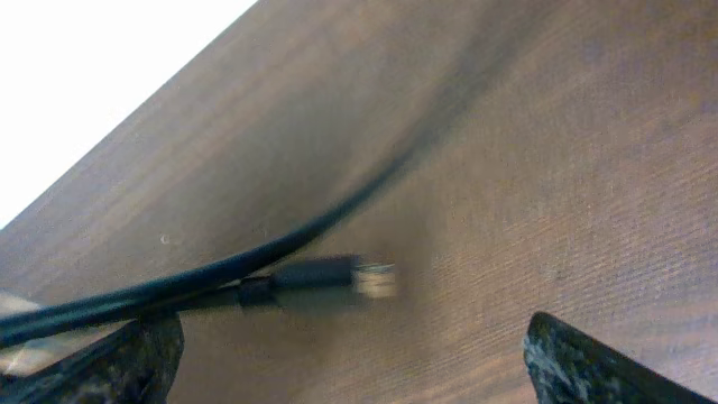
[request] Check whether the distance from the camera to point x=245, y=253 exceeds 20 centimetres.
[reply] Yes.
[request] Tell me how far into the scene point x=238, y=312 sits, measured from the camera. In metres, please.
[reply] 0.276
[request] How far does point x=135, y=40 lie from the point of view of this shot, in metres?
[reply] 0.379
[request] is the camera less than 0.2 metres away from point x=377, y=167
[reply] No.
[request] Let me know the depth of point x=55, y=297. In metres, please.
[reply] 0.402
